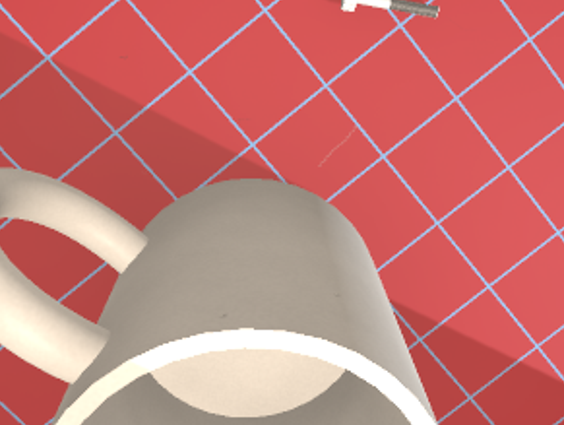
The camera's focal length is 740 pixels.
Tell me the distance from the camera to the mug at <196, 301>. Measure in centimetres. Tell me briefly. About 12.3 centimeters.
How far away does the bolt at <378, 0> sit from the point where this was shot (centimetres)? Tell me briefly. 17.1 centimeters or so.
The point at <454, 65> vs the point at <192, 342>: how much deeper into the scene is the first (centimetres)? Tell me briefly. Depth difference is 6.9 centimeters.
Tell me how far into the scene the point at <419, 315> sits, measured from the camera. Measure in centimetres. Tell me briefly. It's 20.2 centimeters away.
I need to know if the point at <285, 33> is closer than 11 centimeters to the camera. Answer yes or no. no
